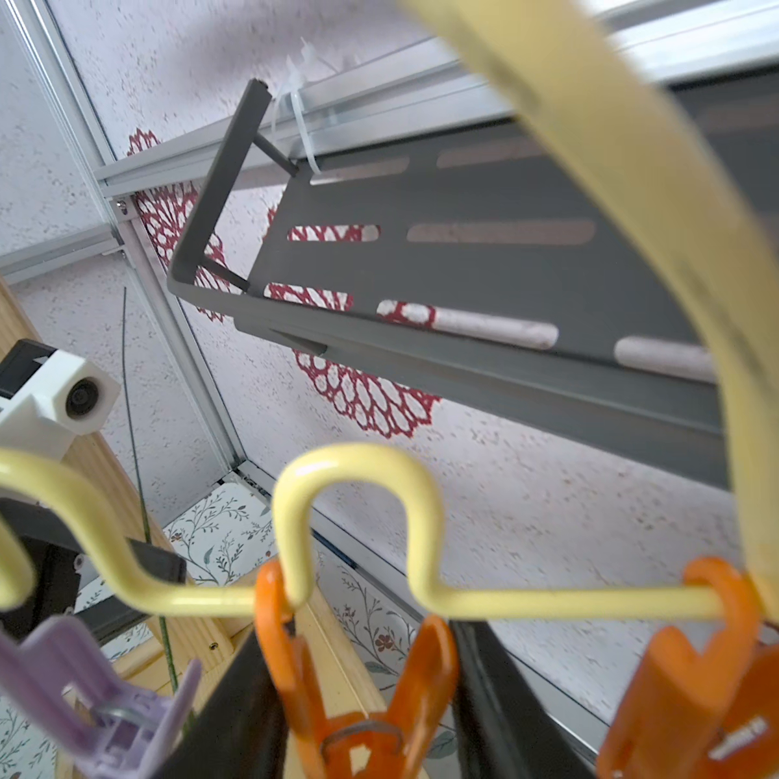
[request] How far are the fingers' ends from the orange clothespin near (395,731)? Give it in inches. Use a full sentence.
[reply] Measured at the fingertips, my distance to the orange clothespin near (395,731) is 0.7 in.
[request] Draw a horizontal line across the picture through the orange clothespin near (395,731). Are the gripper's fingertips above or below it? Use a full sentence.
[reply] The gripper's fingertips appear above the orange clothespin near (395,731) in the picture.
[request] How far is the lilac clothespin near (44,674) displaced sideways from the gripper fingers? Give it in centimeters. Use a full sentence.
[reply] The off-center distance of the lilac clothespin near (44,674) from the gripper centerline is 8.2 cm left.
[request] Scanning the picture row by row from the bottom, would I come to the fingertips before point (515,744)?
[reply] No.
